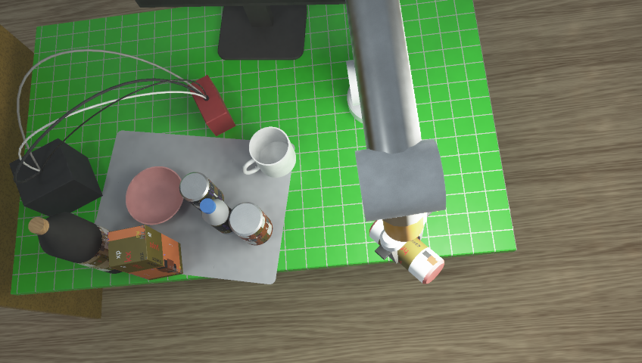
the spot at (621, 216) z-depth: 5.9 ft
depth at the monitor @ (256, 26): 4.7 ft
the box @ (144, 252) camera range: 3.6 ft
